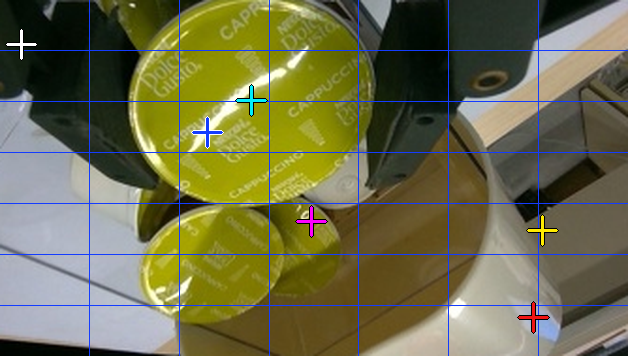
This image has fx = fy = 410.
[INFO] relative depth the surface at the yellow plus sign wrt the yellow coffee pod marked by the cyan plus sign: 141 centimetres
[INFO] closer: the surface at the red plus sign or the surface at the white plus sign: the surface at the white plus sign
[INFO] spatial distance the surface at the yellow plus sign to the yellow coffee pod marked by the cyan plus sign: 165 centimetres
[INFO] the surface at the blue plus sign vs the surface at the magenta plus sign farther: the surface at the magenta plus sign
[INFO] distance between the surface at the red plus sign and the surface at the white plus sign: 18 centimetres
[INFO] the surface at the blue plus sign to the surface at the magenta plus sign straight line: 10 centimetres
